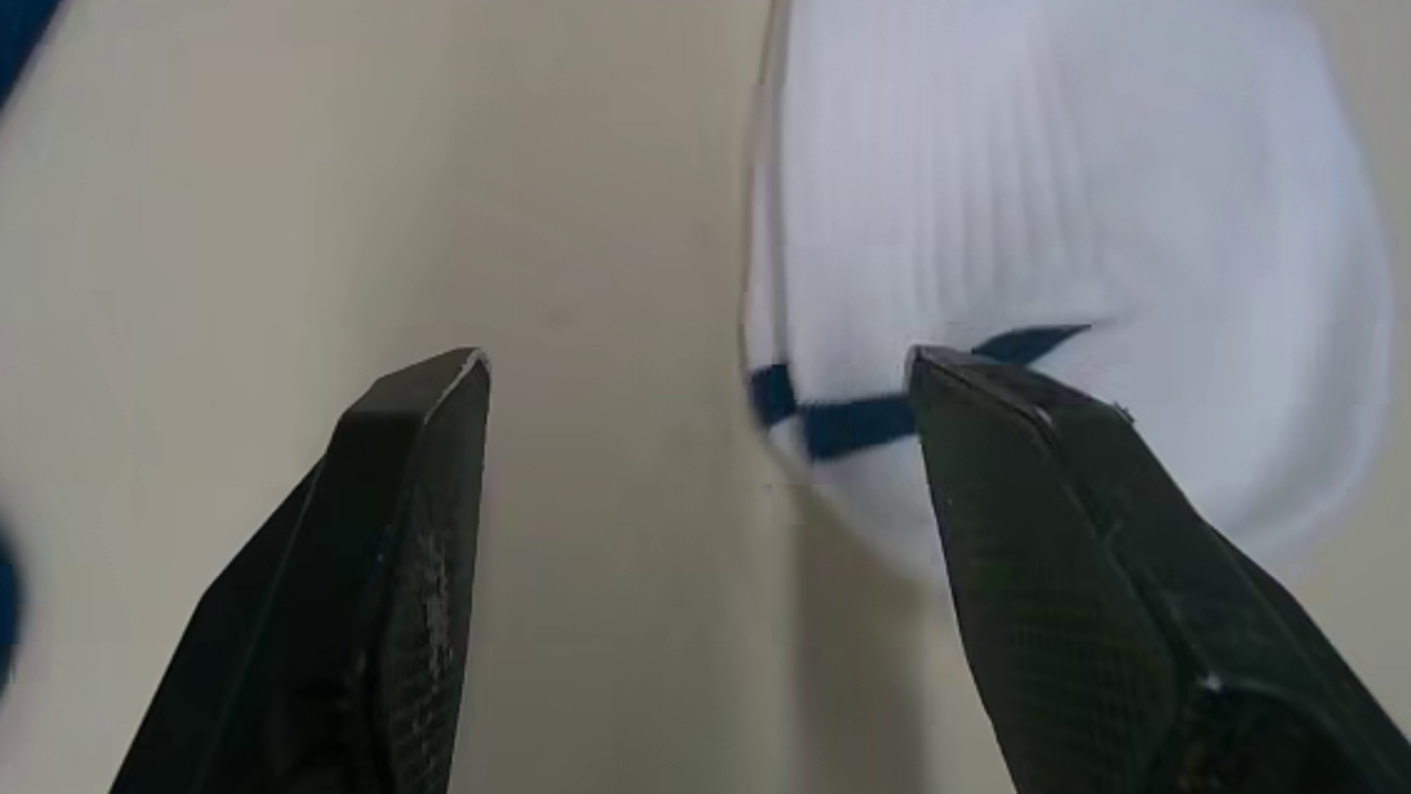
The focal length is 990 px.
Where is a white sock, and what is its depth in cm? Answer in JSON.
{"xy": [1052, 116], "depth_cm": 14.6}
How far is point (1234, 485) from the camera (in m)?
0.12
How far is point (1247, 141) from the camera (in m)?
0.14
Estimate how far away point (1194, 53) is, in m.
0.15
